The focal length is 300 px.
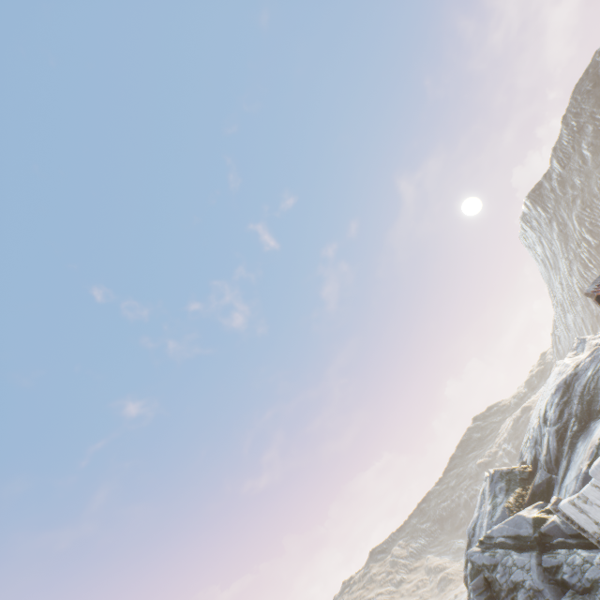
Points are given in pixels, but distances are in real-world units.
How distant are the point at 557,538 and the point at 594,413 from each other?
9782 mm

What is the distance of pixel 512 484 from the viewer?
77.5 feet

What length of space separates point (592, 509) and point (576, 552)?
4.74m

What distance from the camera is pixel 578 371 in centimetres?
2386

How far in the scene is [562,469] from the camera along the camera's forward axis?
68.2ft

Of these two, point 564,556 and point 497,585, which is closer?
point 564,556

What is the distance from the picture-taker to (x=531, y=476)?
24.3 meters

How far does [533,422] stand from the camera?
2700cm

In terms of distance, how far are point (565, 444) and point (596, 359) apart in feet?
23.1

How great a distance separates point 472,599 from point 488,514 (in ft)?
17.3

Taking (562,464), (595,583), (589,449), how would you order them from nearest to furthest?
1. (595,583)
2. (589,449)
3. (562,464)

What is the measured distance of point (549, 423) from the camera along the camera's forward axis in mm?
23359

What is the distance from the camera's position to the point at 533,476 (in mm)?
23984

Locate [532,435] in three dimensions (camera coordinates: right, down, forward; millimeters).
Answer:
(20436, 11931, 26422)

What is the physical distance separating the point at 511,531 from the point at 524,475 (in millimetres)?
8801

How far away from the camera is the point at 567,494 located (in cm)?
1842

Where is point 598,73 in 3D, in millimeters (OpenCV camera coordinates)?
(77137, -58488, 77500)

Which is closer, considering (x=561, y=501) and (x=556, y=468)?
(x=561, y=501)

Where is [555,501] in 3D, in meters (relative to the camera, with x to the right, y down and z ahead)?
(12.55, 9.88, 14.74)

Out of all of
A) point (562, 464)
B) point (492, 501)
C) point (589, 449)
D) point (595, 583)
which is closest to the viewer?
point (595, 583)

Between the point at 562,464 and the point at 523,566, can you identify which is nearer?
the point at 523,566

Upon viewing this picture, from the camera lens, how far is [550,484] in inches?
840

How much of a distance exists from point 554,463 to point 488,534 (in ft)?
26.8
